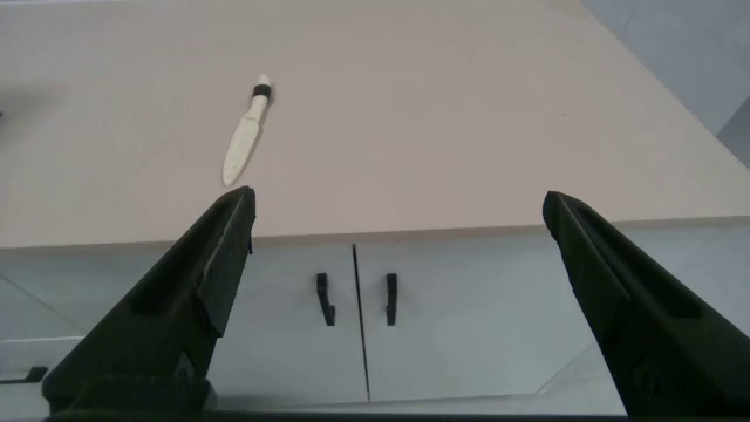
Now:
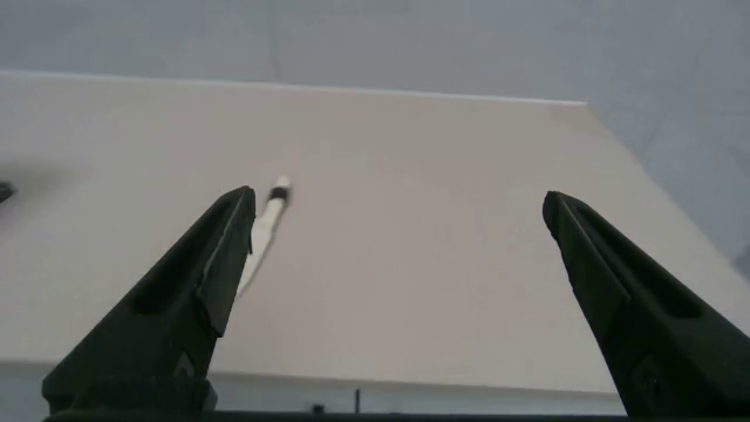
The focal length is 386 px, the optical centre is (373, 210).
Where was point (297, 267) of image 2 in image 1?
[288, 152]
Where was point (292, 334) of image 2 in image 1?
[290, 205]
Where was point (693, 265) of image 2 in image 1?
[660, 118]
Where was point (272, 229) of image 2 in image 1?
[259, 122]
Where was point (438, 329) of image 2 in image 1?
[424, 189]
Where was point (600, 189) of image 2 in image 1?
[576, 61]
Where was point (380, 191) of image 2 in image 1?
[360, 82]
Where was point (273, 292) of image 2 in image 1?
[268, 173]
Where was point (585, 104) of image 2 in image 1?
out of view
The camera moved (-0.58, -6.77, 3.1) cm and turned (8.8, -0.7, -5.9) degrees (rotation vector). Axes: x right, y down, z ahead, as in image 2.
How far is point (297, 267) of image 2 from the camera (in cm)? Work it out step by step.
In image 1: (288, 152)
Lens distortion: small
Without the rotation = (288, 152) rotated by (-8.8, 0.7, 5.9) degrees = (297, 204)
Shift in y = 204 - 267 = -63 px
Pixels from centre = 204 - 210 = -6 px
Depth = (focal length · move down - pixels from centre · move ahead) / shift = (386 · (-6.77) - (-6) · 3.1) / (-63) = (-2613.22 - (-18.6)) / (-63) = -2594.62 / (-63) = 41.2 cm
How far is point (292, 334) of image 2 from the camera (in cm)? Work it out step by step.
In image 1: (290, 205)
Lens distortion: small
Without the rotation = (290, 205) rotated by (-8.8, 0.7, 5.9) degrees = (292, 256)
Shift in y = 256 - 334 = -78 px
Pixels from centre = 256 - 210 = 46 px
Depth = (focal length · move down - pixels from centre · move ahead) / shift = (386 · (-6.77) - 46 · 3.1) / (-78) = (-2613.22 - 142.6) / (-78) = -2755.82 / (-78) = 35.3 cm
